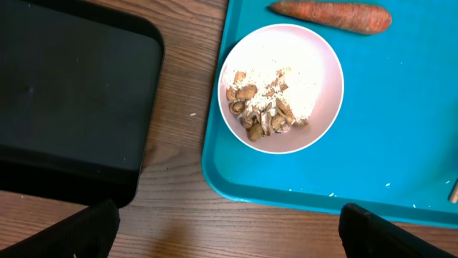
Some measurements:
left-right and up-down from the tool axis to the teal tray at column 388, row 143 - Right by 0.200 m / down by 0.071 m.
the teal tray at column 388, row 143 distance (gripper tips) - 0.279 m.
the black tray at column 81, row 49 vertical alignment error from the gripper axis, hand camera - Up by 0.042 m.
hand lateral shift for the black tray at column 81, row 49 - Left by 0.150 m.
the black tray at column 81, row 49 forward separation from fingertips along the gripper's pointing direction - 0.174 m.
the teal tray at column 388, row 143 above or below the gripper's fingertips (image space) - Above.
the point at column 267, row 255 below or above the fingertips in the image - Below.
